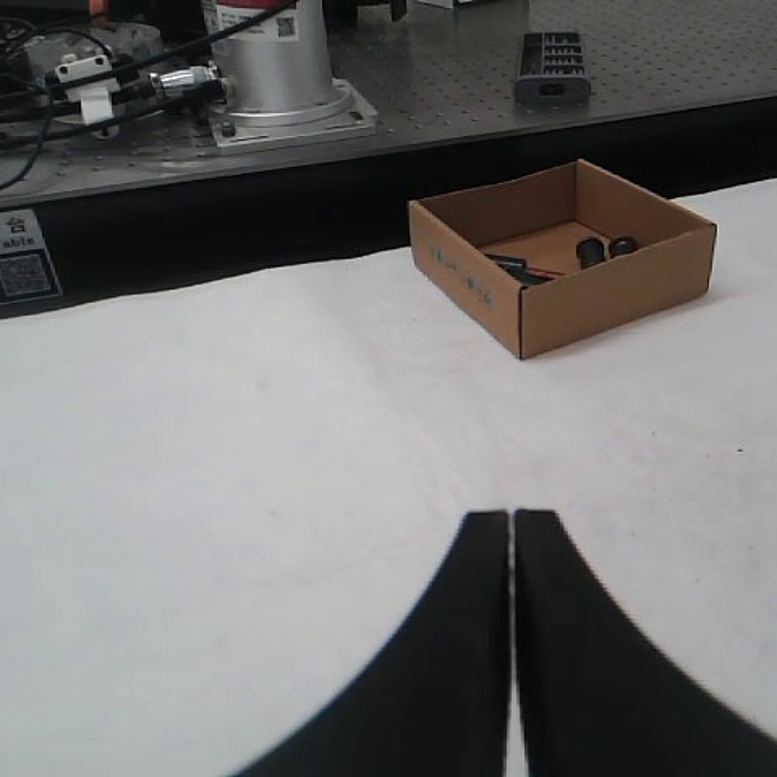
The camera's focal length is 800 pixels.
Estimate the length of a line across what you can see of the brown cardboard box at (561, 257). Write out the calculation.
Real size ≈ 17.9 cm
Opposite edges: (441, 287), (707, 221)
Size in the image = sqrt((707 - 441)^2 + (287 - 221)^2) = 274 px
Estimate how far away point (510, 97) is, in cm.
73.4
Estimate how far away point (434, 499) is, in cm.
38.1
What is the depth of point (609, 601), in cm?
8.9
